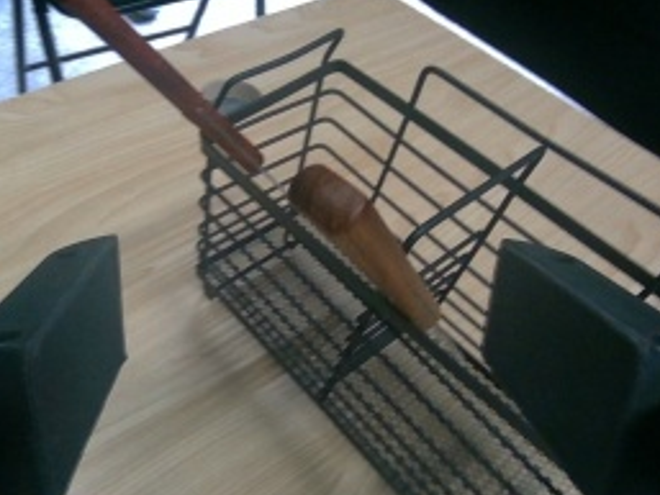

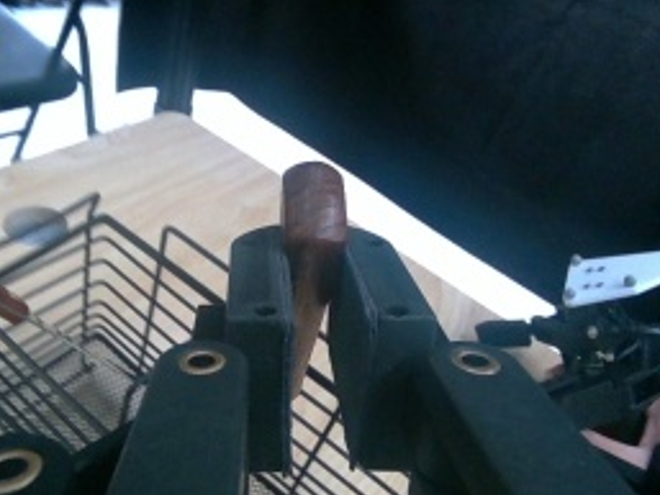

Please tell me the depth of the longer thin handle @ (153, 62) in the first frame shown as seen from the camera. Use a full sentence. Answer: Relative to the camera, the longer thin handle @ (153, 62) in the first frame shown sits at a depth of 17.7 centimetres.
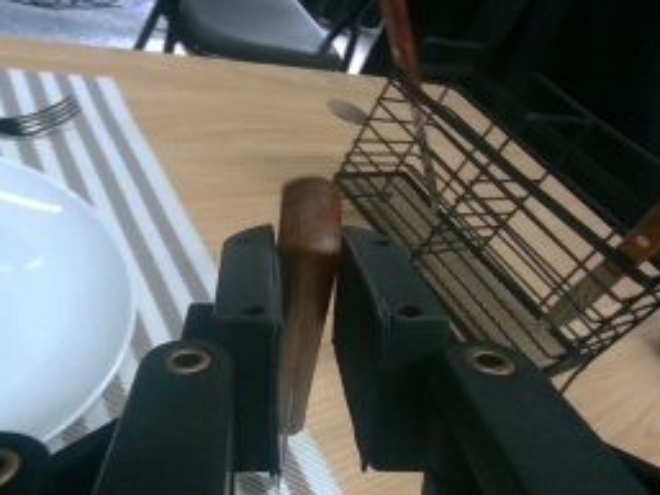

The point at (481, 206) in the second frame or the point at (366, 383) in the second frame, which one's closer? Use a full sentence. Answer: Measured from the camera, the closer of the point at (366, 383) in the second frame and the point at (481, 206) in the second frame is the point at (366, 383) in the second frame.
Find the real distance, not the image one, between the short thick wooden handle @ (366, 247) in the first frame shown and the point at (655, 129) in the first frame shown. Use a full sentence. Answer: The distance of the short thick wooden handle @ (366, 247) in the first frame shown from the point at (655, 129) in the first frame shown is about 130.0 centimetres.
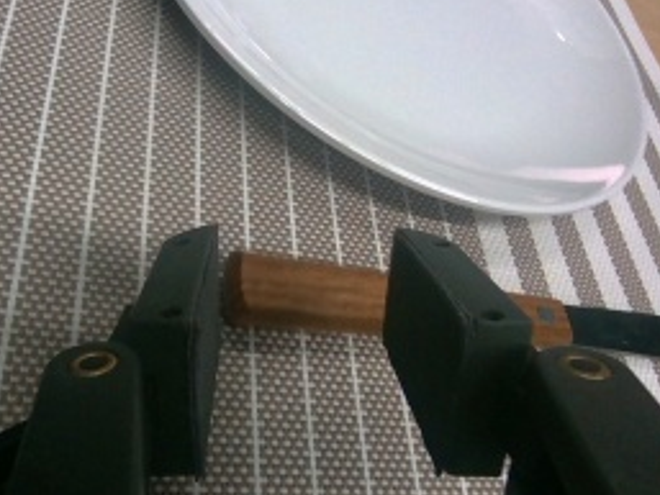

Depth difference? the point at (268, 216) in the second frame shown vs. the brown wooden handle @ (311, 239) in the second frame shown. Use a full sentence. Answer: Along the viewing axis, the point at (268, 216) in the second frame shown lies beyond the brown wooden handle @ (311, 239) in the second frame shown by 43.5 centimetres.
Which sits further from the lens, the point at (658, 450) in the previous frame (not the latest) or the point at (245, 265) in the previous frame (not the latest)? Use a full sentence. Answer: In terms of distance to the camera, between the point at (245, 265) in the previous frame (not the latest) and the point at (658, 450) in the previous frame (not the latest) the larger belongs to the point at (658, 450) in the previous frame (not the latest).
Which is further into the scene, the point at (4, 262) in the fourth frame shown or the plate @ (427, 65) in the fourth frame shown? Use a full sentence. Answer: Of the point at (4, 262) in the fourth frame shown and the plate @ (427, 65) in the fourth frame shown, the camera is farther from the plate @ (427, 65) in the fourth frame shown.
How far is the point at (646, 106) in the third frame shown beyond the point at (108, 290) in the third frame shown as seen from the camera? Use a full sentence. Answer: The difference in camera distance, the point at (646, 106) in the third frame shown minus the point at (108, 290) in the third frame shown, is 110.4 centimetres.
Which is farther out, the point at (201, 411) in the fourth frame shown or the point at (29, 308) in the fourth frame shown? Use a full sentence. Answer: For the point at (201, 411) in the fourth frame shown versus the point at (29, 308) in the fourth frame shown, the deeper object is the point at (29, 308) in the fourth frame shown.
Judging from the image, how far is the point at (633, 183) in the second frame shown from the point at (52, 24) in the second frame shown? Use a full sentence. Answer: The real-world distance between the point at (633, 183) in the second frame shown and the point at (52, 24) in the second frame shown is approximately 196.3 centimetres.
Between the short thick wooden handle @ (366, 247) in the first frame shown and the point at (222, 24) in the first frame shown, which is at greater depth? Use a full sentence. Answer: Given the short thick wooden handle @ (366, 247) in the first frame shown and the point at (222, 24) in the first frame shown, the farther one from the lens is the point at (222, 24) in the first frame shown.
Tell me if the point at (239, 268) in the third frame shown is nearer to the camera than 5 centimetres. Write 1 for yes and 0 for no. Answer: 0
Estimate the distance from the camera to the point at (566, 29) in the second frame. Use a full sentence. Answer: Measured from the camera, the point at (566, 29) in the second frame is 111.8 centimetres away.
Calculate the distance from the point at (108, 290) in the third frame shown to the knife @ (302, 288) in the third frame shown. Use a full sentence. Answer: Measured in 3D, the distance from the point at (108, 290) in the third frame shown to the knife @ (302, 288) in the third frame shown is 20.8 centimetres.
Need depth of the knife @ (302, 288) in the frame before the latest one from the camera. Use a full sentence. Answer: Judging by eye, the knife @ (302, 288) in the frame before the latest one is 10.1 centimetres from the camera.
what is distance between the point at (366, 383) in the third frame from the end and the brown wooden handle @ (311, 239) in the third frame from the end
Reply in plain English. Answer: Straight-line distance, the point at (366, 383) in the third frame from the end to the brown wooden handle @ (311, 239) in the third frame from the end: 2.8 centimetres.
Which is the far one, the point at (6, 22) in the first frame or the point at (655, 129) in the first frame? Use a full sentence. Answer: Of the point at (6, 22) in the first frame and the point at (655, 129) in the first frame, the more distant from the viewpoint is the point at (6, 22) in the first frame.
